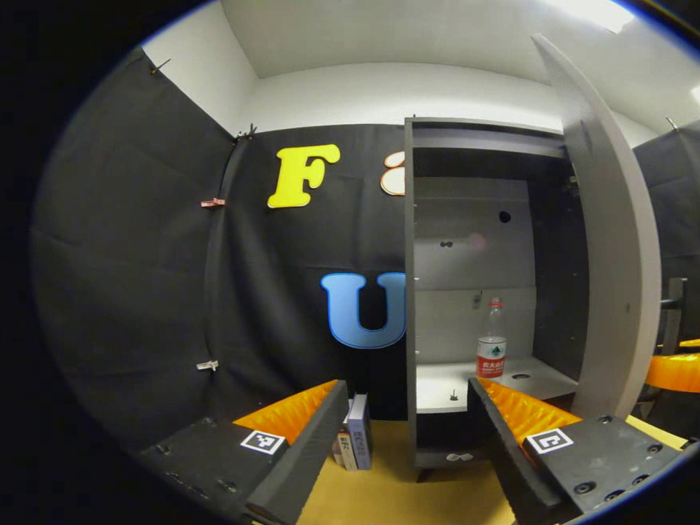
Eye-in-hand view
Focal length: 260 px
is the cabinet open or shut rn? It's open, with the door swung out to the right.
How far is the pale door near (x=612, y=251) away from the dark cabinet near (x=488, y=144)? I get 34.2 cm.
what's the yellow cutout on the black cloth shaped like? It's shaped like a capital letter F.
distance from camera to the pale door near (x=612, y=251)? I'd say 24.9 cm.
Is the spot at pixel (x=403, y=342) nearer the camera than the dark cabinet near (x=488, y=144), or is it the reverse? It's the dark cabinet near (x=488, y=144).
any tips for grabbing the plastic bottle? Close the jaws gently around its body and keep it upright so it doesn't get crushed or tip over.
